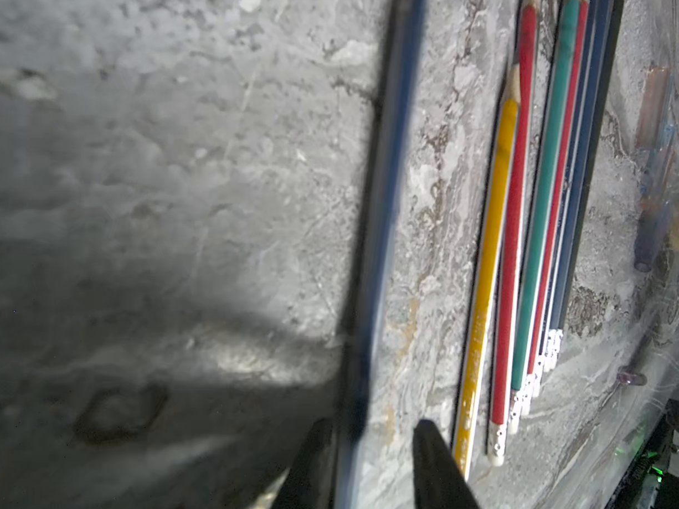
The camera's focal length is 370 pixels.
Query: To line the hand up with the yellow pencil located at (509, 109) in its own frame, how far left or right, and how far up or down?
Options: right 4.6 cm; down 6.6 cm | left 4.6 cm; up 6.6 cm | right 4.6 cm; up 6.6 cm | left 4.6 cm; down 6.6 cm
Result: right 4.6 cm; up 6.6 cm
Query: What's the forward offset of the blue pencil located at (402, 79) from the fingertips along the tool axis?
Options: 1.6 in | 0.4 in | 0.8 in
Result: 1.6 in
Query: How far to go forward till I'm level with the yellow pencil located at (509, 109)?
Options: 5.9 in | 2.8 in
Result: 2.8 in
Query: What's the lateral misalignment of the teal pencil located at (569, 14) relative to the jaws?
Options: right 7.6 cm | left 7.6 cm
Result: right 7.6 cm
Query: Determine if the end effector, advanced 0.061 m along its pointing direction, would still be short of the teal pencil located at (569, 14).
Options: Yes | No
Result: Yes
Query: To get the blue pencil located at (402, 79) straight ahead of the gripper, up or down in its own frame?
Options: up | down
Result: up
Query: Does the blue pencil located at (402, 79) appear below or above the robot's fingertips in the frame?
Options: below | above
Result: above
